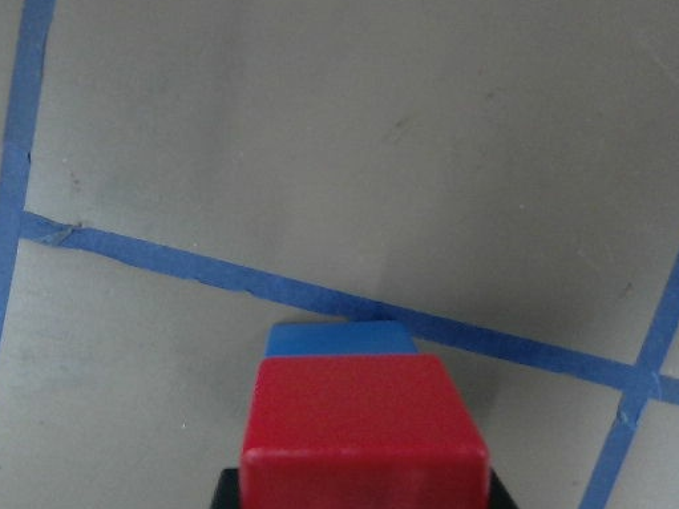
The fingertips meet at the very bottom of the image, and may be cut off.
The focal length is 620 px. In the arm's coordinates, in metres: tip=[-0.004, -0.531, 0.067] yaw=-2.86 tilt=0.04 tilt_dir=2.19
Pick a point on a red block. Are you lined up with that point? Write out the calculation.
Red block: at (364, 471)
Going straight down, the gripper lands at: (355, 500)
Error right in the picture: about 0.000 m
Error up in the picture: about 0.022 m
Picture right, in the arm's axes = (cos(yaw), sin(yaw)) = (cos(-2.86), sin(-2.86)) = (-0.961, -0.278)
Picture up, in the arm's axes = (-sin(yaw), cos(yaw)) = (0.278, -0.961)
Move = error right * picture right + error up * picture up = 0.000 * (-0.961, -0.278) + 0.022 * (0.278, -0.961) = (0.006, -0.021) m
New position = tip + move = (-0.004, -0.531) + (0.006, -0.021) = (0.002, -0.552) m
Distance to move = sqrt(0.006^2 + (-0.021)^2) = 0.022 m
Lined up (within 0.02 m)? 0.022 >= 0.02, so no
